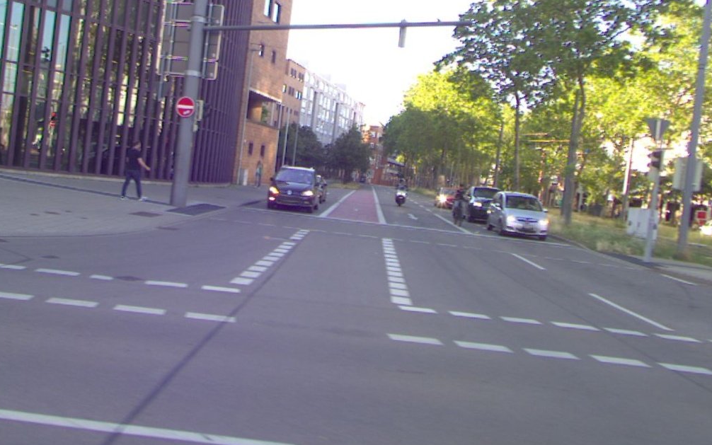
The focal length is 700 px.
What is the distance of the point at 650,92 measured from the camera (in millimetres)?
51780

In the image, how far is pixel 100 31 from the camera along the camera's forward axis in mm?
25763

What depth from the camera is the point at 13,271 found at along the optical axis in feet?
27.9

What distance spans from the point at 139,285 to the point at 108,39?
66.9 feet

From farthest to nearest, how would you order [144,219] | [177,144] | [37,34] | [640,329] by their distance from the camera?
[177,144], [37,34], [144,219], [640,329]

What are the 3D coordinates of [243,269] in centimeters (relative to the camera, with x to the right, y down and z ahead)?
(-182, 72, 1109)

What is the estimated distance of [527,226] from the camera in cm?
2600

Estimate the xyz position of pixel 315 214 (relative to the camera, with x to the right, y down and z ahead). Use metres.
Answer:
(-1.71, -0.35, 28.43)

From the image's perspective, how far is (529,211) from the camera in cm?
2653

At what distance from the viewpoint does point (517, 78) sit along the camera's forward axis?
38.4 metres

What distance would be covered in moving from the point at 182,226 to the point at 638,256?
15.0 m

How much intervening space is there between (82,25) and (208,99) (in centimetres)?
874

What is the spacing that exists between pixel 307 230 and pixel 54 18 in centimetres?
1293

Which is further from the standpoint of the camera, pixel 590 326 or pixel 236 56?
pixel 236 56

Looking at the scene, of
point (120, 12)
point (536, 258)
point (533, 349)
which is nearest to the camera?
point (533, 349)

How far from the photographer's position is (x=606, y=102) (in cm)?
5862

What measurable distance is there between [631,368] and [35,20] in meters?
26.4

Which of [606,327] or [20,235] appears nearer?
[606,327]

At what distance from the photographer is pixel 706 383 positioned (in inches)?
285

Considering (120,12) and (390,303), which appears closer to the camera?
(390,303)

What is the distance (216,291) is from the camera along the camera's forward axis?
883 centimetres

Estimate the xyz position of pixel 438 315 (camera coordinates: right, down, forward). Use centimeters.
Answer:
(100, 112, 910)

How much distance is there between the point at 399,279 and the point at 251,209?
15186mm
